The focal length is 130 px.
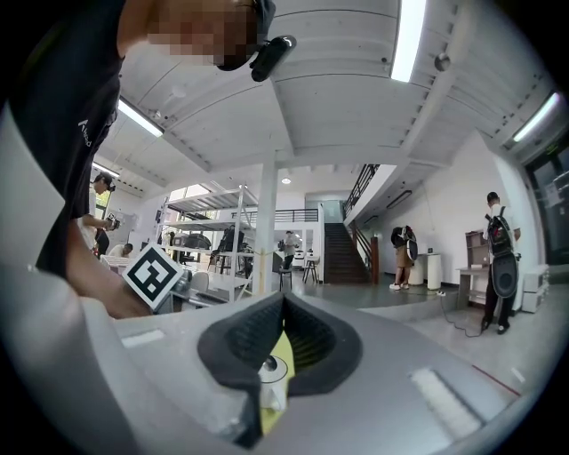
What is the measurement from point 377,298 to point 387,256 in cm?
342.8

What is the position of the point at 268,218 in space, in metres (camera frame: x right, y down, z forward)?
(-0.287, -0.140, 2.204)

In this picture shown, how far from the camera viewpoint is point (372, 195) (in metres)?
3.457

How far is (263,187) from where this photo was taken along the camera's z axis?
7.732ft

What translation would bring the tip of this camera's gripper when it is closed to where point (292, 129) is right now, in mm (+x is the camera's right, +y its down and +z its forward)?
(134, -1685, 1855)

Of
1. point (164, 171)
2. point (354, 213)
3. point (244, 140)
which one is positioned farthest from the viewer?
point (354, 213)

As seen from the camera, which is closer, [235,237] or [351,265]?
[235,237]

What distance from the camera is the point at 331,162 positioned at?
2.256 meters

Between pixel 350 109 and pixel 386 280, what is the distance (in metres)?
4.500

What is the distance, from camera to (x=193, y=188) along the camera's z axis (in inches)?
247.60

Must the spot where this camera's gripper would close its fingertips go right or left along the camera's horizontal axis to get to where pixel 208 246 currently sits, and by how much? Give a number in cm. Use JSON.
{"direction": "left", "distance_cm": 141.1}

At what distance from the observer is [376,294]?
225.3 centimetres

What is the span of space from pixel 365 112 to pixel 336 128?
1.748 feet

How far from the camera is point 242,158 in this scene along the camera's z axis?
2.635 m

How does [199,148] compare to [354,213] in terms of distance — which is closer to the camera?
[199,148]

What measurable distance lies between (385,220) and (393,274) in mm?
2118

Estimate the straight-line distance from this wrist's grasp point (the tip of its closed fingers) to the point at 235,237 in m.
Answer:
1.718

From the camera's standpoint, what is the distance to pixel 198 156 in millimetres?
2518

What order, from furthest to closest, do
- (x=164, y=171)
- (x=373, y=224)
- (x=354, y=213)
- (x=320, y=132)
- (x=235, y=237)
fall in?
(x=373, y=224) > (x=354, y=213) > (x=164, y=171) > (x=320, y=132) > (x=235, y=237)

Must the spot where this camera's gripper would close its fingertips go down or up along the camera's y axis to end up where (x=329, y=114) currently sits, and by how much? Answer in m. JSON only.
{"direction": "up", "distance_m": 1.739}

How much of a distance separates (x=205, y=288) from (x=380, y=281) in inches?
174.76

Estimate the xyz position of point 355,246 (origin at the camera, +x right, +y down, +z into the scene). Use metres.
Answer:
(2.495, 0.717, 4.464)

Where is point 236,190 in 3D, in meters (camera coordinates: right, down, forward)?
(-0.727, -0.541, 1.918)

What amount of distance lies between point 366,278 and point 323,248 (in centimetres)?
176.0

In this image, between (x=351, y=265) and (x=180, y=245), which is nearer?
(x=180, y=245)

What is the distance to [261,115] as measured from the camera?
5.558ft

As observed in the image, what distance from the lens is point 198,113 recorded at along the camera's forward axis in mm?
1524
